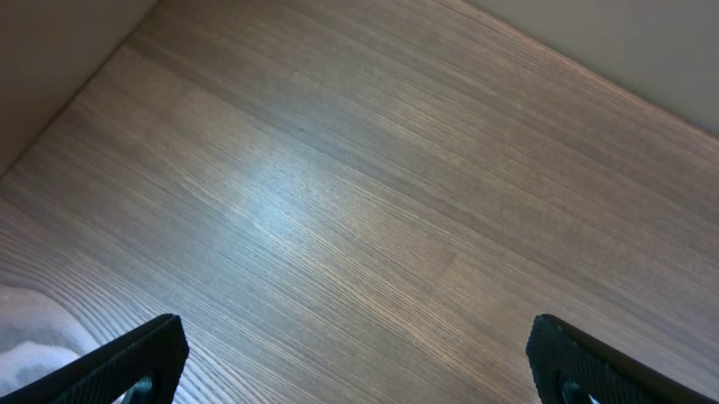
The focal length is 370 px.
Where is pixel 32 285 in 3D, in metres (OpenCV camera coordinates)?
(-0.347, 0.087, 0.381)

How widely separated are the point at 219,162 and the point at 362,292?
0.711 feet

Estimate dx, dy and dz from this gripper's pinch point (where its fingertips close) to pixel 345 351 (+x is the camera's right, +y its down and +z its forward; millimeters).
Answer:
(-14, 117, 272)

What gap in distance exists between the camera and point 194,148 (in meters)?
0.42

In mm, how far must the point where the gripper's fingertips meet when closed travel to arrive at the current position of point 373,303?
292

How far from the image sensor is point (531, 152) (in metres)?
0.42

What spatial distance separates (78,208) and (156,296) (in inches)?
5.45

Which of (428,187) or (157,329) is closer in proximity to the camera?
(157,329)

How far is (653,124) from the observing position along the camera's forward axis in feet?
1.40

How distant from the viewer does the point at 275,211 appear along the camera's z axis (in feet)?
1.31

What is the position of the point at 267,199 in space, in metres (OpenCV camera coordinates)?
(-0.102, -0.004, 0.404)

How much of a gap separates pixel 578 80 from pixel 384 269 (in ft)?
1.08

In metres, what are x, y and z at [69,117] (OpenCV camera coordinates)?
(-0.345, -0.101, 0.427)

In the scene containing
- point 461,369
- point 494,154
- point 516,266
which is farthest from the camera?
point 494,154

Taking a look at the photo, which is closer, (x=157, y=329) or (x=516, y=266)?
(x=157, y=329)

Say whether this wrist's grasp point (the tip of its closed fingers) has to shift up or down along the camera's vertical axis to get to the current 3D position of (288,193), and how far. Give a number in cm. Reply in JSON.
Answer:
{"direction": "up", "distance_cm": 4.4}

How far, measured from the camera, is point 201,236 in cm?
39.4

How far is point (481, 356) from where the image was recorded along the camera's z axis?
0.37 metres

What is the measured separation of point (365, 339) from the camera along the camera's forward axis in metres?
0.37

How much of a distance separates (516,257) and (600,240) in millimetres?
96

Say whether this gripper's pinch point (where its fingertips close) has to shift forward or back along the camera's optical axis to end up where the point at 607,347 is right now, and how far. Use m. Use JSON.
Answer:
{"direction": "back", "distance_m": 0.022}

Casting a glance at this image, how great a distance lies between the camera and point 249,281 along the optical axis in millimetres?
383

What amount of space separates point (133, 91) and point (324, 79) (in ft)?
0.76

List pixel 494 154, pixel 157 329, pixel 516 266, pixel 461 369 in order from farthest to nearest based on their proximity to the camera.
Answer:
pixel 494 154, pixel 516 266, pixel 461 369, pixel 157 329

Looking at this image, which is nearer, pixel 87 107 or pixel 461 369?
pixel 461 369

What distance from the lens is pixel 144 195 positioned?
0.41 metres

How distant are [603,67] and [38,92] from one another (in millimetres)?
651
